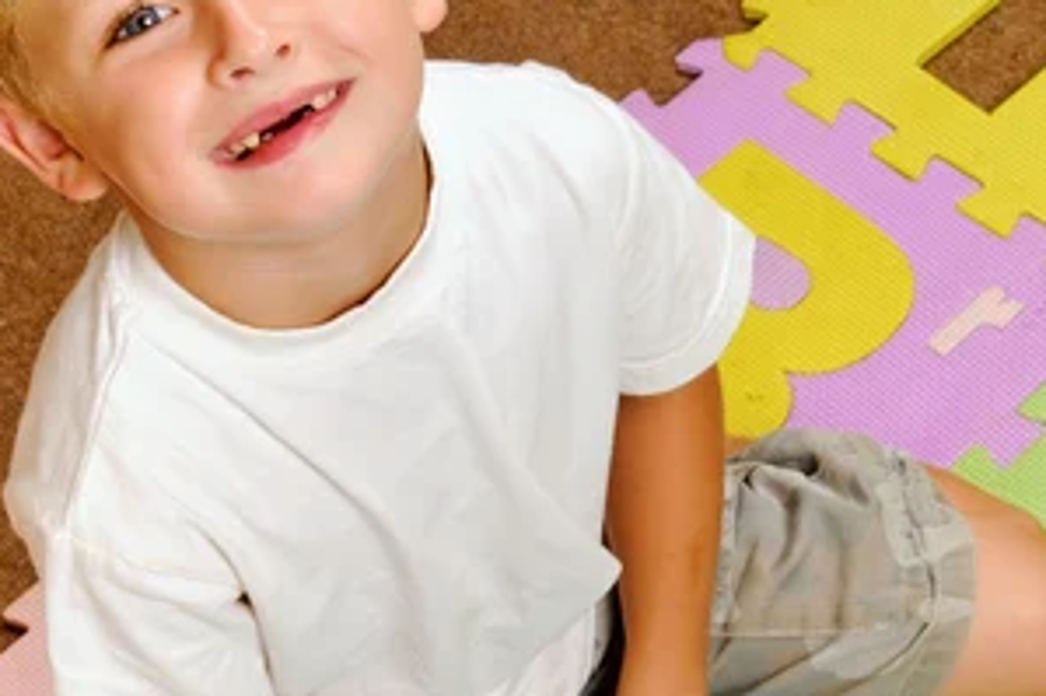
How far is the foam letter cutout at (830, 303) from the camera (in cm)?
134.9
